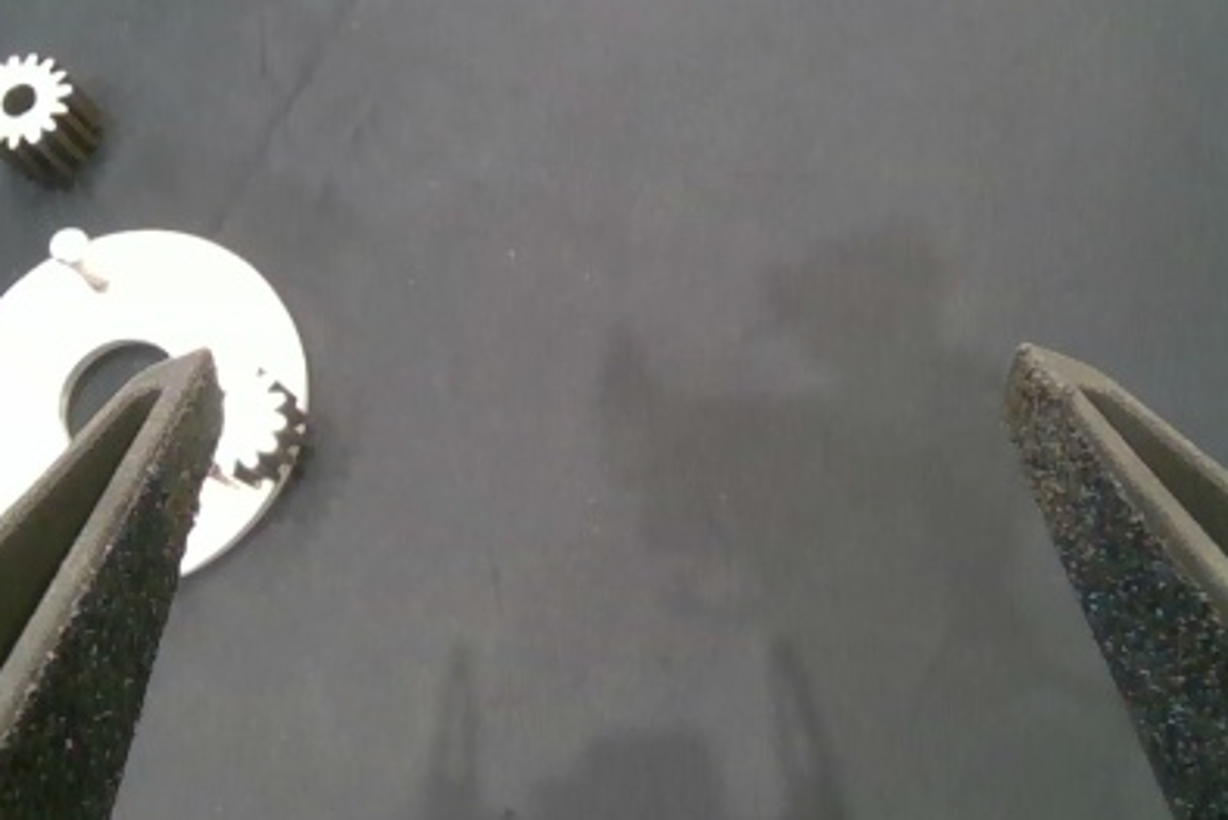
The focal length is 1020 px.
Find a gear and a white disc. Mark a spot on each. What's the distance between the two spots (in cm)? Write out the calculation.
Gear: at (38, 123), depth ≈ 39.7 cm
White disc: at (148, 285), depth ≈ 38.8 cm
Offset across the image ≈ 8.0 cm
Depth offset = 39.7 − 38.8 = 0.9 cm
Distance = √(offset across the image² + depth offset²) = √(8.0² + 0.9²) = 8.1 cm
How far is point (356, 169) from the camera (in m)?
0.402
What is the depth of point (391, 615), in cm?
35.3
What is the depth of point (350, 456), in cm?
37.0
